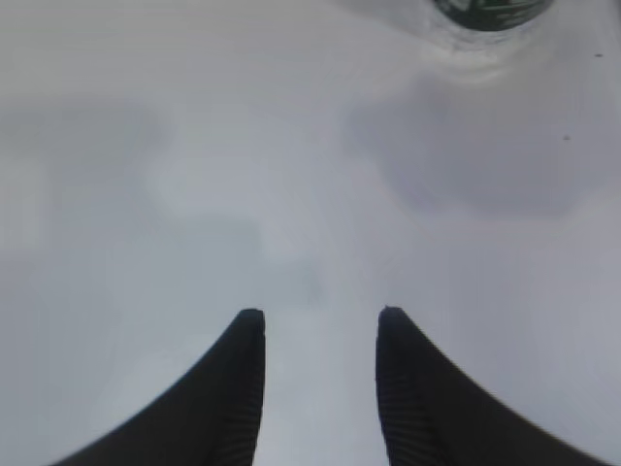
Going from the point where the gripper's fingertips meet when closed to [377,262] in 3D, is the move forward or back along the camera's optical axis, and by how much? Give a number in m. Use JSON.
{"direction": "forward", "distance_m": 0.120}

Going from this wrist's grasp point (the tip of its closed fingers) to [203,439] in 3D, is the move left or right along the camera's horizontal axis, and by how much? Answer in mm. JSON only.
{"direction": "left", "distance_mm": 17}

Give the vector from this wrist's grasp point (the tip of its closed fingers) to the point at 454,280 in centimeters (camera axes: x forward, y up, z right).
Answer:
(11.3, 0.1, 6.8)

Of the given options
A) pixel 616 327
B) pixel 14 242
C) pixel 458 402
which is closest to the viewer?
pixel 458 402

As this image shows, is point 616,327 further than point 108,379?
No

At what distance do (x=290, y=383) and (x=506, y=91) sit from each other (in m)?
0.181

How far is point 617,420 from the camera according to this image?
221mm

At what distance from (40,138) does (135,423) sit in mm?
251

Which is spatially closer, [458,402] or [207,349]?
[458,402]

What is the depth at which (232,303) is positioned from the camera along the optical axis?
0.252 metres

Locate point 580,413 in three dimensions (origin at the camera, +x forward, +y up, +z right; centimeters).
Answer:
(22.3, -9.1, 12.5)

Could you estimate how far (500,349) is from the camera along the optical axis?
230mm

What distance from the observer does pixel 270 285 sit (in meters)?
0.249

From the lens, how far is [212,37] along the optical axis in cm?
25.9

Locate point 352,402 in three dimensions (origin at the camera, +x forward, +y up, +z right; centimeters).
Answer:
(24.0, -9.3, 2.1)

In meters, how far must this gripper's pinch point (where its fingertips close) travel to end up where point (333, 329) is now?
0.125

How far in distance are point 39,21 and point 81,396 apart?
213 millimetres

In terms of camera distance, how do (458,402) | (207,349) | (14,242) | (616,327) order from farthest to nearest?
(14,242) → (207,349) → (616,327) → (458,402)

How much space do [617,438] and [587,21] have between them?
194mm

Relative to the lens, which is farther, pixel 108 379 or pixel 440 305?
pixel 108 379

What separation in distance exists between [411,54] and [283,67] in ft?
0.216

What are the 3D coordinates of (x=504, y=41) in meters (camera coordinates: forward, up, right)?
(0.227, 0.083, 0.091)

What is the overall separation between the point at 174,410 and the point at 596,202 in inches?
8.58

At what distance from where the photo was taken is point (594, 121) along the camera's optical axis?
22.6 centimetres

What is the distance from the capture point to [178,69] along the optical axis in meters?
0.261

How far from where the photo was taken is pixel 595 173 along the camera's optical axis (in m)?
0.225

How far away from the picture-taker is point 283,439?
245 millimetres
